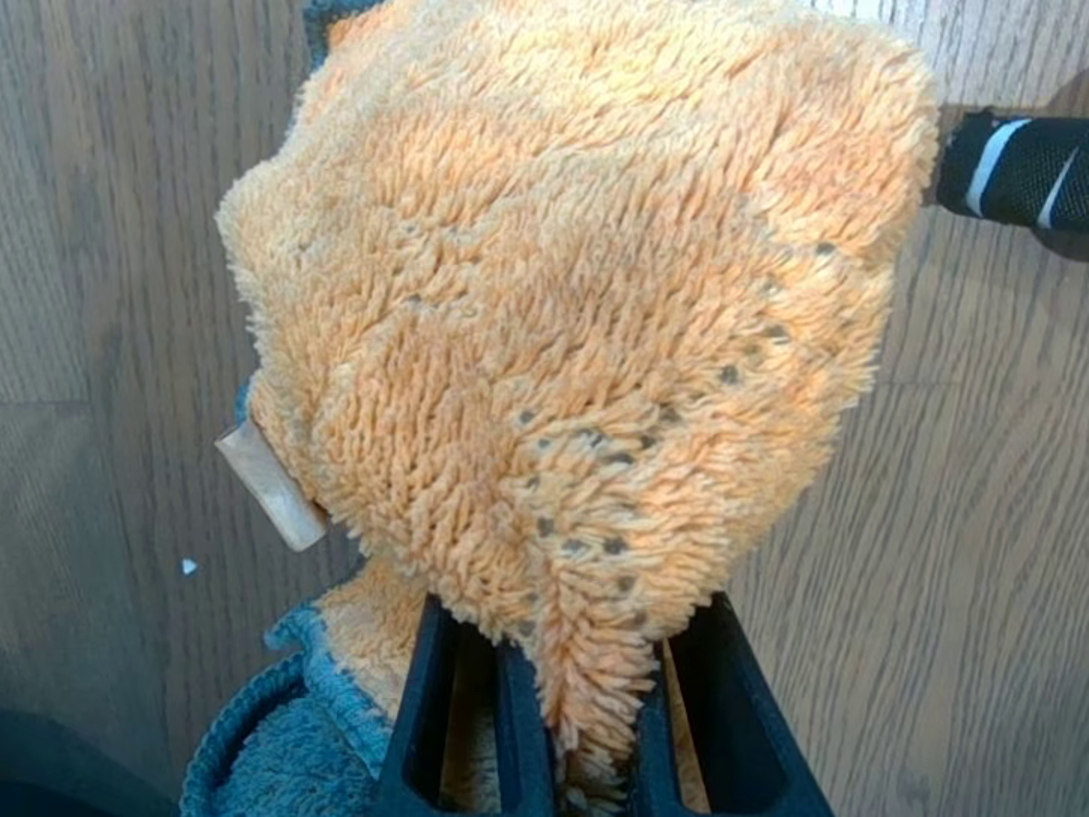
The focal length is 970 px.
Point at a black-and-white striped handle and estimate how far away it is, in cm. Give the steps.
Location: (1040, 170)
Edge pixels: (1062, 230), (1071, 119)
Size in pixels = sqrt((1071 - 1062)**2 + (230 - 119)**2) = 111 px
Actual size ~ 3.3 cm
Depth = focal length * actual size / size in pixels = 970 * 3.3 / 111 = 28.8 cm
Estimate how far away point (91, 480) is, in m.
0.440
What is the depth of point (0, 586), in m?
0.466
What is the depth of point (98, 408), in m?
0.425
